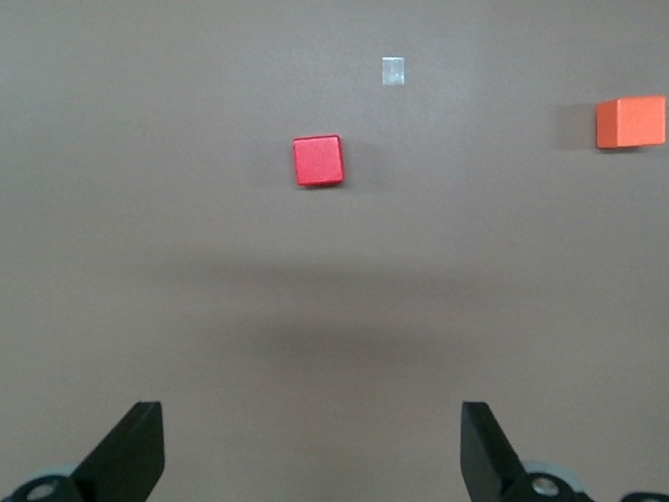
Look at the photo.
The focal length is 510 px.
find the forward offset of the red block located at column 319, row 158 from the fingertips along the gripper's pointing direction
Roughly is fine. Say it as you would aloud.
thirty-seven centimetres

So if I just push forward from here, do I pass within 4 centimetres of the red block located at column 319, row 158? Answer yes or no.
no

